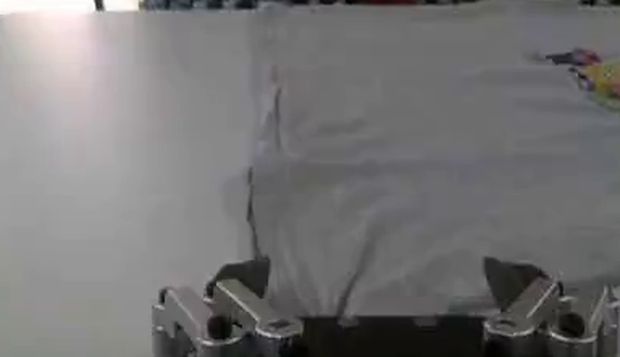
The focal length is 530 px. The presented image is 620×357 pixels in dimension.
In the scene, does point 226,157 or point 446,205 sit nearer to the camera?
point 446,205

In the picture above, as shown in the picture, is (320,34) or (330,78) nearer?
(330,78)

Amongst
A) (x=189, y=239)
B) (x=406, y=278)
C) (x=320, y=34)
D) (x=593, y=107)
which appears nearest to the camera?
(x=406, y=278)

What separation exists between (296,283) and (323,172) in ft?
0.298

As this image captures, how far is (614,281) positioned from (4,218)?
1.004 ft

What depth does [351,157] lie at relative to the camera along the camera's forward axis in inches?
13.21

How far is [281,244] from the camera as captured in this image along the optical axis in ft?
0.886

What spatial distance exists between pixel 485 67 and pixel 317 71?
0.151 meters

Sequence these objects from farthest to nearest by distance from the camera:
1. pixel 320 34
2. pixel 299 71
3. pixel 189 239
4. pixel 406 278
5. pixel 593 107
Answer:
1. pixel 320 34
2. pixel 299 71
3. pixel 593 107
4. pixel 189 239
5. pixel 406 278

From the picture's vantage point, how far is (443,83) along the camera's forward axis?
1.426 ft

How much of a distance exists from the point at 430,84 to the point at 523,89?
77mm

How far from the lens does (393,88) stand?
16.69 inches

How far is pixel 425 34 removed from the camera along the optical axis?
535mm

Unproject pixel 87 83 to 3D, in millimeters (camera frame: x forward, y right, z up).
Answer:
(437, -178, 77)

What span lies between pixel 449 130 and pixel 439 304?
0.546 feet

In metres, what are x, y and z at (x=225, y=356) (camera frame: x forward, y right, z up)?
(0.130, -0.020, -0.041)

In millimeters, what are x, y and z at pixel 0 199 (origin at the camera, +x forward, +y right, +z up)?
(304, -169, -11)

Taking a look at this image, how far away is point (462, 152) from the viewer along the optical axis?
34.0 cm

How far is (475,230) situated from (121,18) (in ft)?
1.540

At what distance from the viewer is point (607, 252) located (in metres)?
0.255

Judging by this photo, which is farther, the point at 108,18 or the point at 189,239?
the point at 108,18

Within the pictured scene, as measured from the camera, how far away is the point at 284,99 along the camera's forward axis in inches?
16.03

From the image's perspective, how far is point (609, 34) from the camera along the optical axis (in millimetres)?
539
